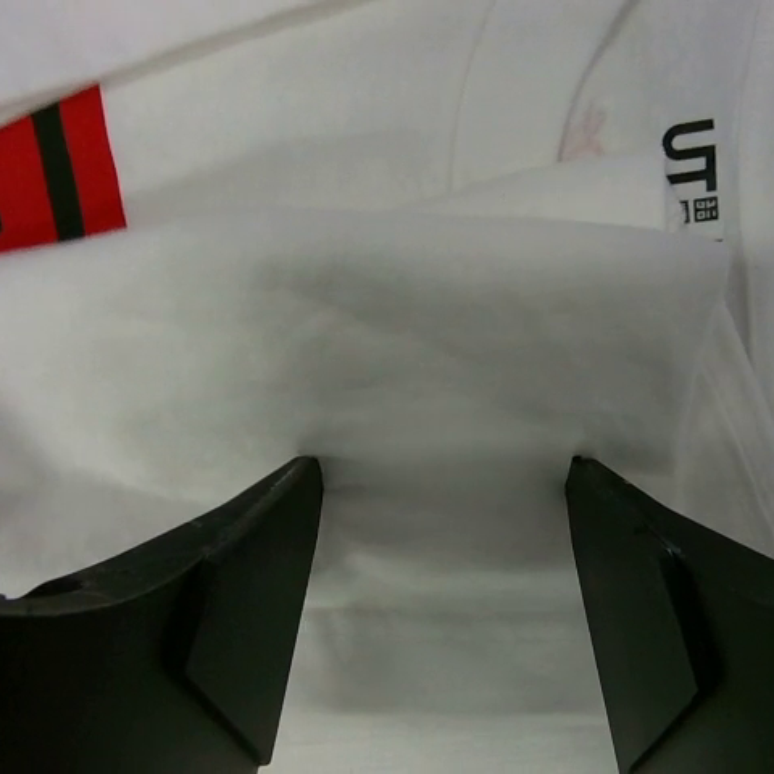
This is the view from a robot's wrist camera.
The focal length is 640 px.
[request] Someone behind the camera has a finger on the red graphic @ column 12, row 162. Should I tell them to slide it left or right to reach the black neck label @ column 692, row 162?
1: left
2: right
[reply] 2: right
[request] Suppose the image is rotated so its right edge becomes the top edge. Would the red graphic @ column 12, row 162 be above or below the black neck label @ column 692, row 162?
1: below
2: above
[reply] 1: below
